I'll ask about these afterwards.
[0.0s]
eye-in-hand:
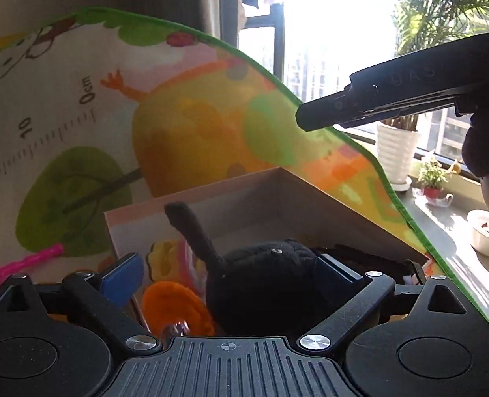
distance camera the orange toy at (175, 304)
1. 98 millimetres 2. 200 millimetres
2
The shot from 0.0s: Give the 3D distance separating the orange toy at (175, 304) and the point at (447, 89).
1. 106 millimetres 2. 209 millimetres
2
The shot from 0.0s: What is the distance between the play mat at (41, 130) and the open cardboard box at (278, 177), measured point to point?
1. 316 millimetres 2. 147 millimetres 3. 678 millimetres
1
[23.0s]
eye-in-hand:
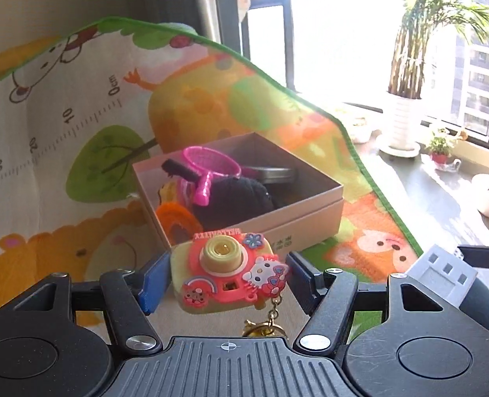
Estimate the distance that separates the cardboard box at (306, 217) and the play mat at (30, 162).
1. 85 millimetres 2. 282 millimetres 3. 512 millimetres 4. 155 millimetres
3
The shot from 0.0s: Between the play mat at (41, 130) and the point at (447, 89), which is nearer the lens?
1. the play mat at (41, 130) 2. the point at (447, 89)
2
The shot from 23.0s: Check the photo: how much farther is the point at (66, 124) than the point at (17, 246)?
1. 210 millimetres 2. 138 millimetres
2
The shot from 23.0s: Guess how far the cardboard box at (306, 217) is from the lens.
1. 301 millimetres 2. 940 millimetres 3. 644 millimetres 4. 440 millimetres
1
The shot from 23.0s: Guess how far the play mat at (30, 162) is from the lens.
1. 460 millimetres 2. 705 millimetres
1
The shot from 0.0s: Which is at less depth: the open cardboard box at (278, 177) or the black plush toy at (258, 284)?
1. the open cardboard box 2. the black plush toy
2
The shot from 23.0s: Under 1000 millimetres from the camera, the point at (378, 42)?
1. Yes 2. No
2
